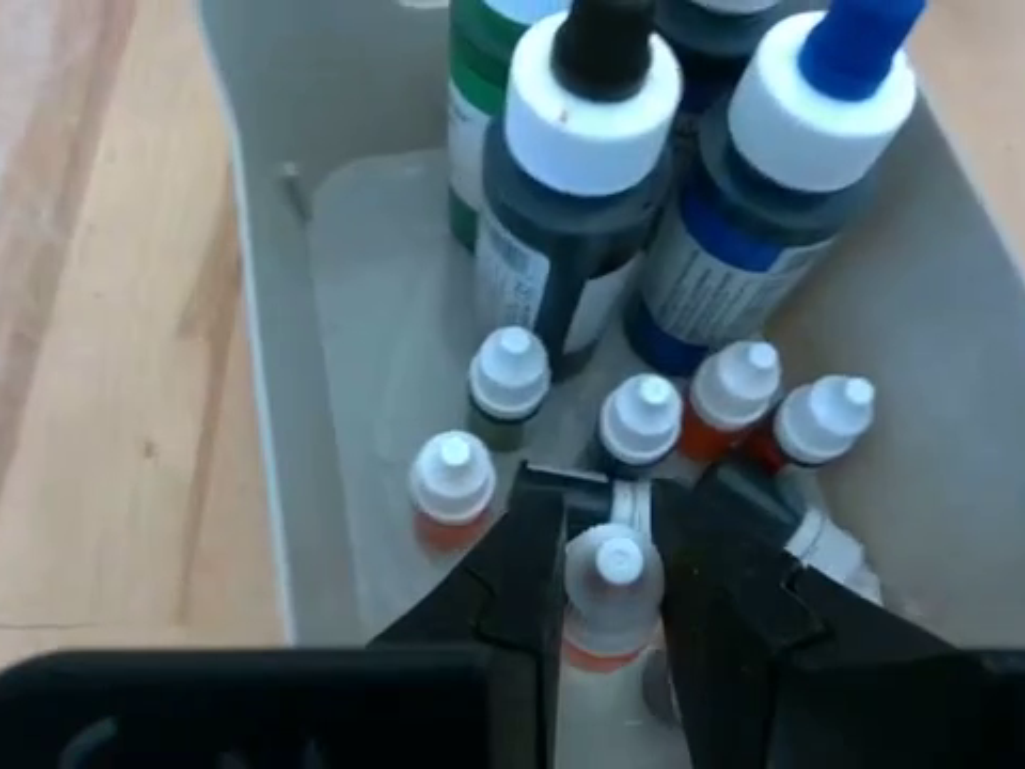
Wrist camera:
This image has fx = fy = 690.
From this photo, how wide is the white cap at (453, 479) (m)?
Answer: 0.017 m
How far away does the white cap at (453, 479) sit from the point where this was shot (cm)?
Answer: 13.8 cm
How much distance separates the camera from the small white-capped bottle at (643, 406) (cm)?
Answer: 14.5 cm
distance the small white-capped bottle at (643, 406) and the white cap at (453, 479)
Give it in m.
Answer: 0.042 m
